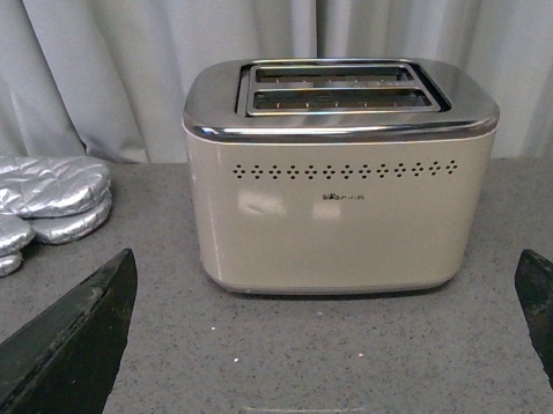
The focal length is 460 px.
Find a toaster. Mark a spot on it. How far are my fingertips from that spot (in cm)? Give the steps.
Where the fingertips would meet: pixel (315, 261), depth ≈ 10.0 cm
Toaster: pixel (339, 169), depth ≈ 34.4 cm
Ahead = object depth − fingertip depth = 34.4 − 10.0 = 24.4 cm
Right of the fingertips ≈ 3.7 cm
Down from the fingertips ≈ -1.4 cm
Straight-line distance = √(ahead² + right² + down²) = √(24.4² + 3.7² + (-1.4)²) = 24.7 cm
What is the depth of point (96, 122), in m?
0.585
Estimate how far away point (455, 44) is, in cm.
58.3
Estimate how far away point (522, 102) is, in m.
0.603
